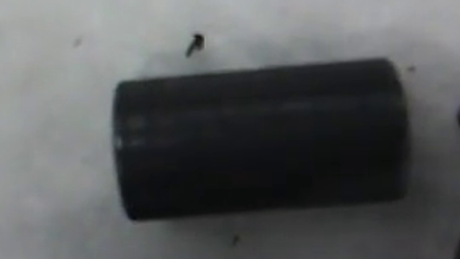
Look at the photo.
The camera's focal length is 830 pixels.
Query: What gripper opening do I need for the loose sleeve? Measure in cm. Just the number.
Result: 1.7
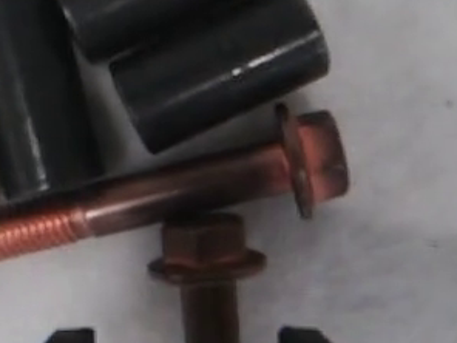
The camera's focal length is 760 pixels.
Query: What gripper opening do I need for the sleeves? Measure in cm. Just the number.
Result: 1.5
